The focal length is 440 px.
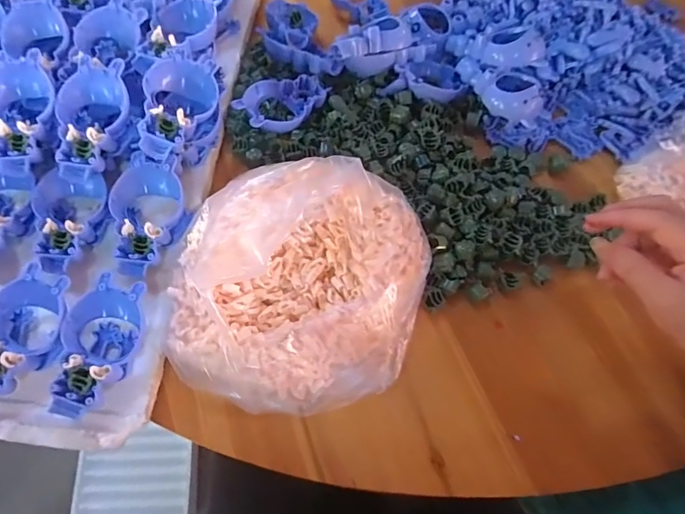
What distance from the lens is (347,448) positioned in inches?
12.77

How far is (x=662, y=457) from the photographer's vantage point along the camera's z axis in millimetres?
341

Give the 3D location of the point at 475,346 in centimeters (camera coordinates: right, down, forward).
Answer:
(11.0, 7.6, 37.5)

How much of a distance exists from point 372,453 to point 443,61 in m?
0.42

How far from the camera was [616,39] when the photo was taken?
1.550 feet

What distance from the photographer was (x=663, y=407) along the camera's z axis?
362 mm

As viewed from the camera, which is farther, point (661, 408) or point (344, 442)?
point (661, 408)

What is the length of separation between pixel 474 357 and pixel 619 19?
391mm

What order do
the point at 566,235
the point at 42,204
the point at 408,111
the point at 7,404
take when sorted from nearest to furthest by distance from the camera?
the point at 7,404 → the point at 42,204 → the point at 566,235 → the point at 408,111

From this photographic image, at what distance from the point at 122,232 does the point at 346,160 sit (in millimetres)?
186

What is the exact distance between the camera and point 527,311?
39.0cm

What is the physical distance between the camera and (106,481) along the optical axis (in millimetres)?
886

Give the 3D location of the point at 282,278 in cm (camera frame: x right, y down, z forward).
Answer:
(-5.2, 1.9, 36.5)

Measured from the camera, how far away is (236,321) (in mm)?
336

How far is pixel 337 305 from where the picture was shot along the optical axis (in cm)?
35.3

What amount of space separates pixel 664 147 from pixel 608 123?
0.239 feet

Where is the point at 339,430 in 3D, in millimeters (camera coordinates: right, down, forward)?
(-3, 134, 328)

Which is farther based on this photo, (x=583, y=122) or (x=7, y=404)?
(x=583, y=122)

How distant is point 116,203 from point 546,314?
376 mm

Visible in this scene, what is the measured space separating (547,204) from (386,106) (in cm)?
18.0

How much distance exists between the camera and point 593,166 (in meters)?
0.47

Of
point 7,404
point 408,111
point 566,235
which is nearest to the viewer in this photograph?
point 7,404

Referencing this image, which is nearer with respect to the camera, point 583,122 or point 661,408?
point 661,408
